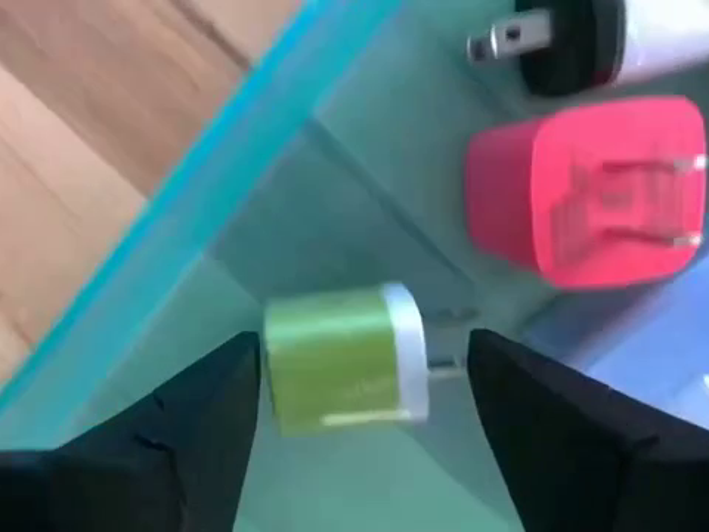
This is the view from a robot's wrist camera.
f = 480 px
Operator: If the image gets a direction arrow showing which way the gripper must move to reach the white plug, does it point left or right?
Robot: right
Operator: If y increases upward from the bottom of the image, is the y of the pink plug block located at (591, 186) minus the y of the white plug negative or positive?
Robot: negative
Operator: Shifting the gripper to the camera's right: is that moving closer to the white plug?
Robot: yes
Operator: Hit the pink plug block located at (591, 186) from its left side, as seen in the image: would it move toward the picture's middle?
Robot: no
